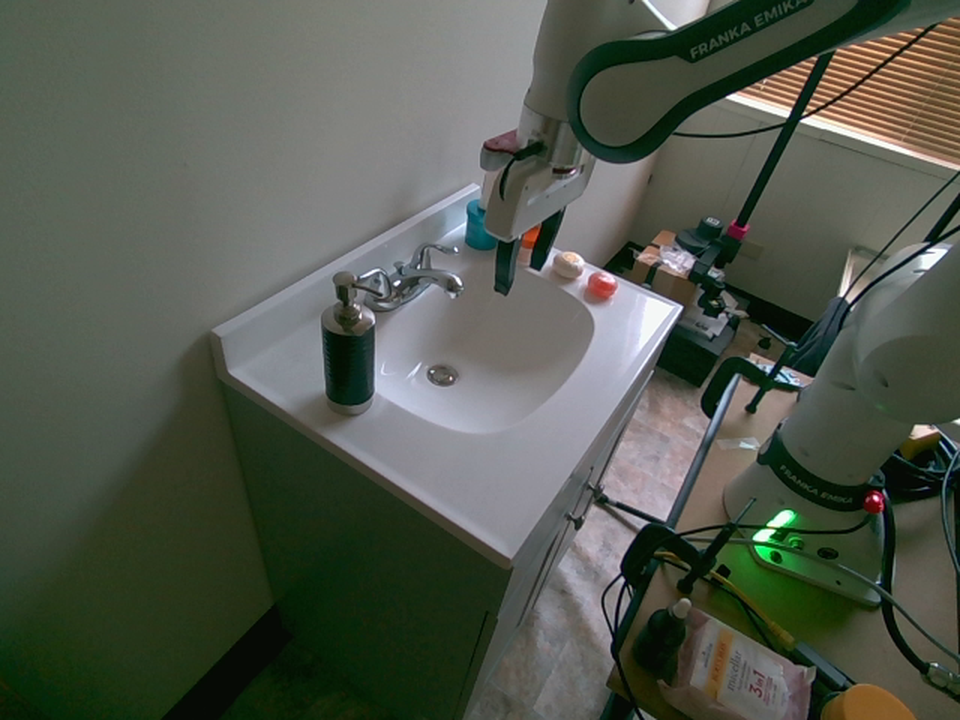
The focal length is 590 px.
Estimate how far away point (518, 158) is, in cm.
61.3
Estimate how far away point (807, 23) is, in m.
0.432
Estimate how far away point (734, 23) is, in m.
0.447
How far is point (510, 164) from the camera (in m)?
0.621
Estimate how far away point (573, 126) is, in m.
0.537
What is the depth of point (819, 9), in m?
0.426
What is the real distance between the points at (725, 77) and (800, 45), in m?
0.053
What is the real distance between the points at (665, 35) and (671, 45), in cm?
10.3
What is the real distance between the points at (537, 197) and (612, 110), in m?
0.178
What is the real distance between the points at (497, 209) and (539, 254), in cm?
17.7
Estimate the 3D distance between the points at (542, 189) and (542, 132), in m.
0.066
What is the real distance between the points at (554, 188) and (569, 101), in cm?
16.4
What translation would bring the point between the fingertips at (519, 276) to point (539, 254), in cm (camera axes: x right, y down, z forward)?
2.7, -3.3, 1.4
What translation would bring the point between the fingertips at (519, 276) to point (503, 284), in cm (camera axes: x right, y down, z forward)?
-2.4, 1.5, -4.1
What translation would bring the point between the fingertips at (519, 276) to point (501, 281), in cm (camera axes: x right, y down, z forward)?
-2.6, 1.2, -4.3
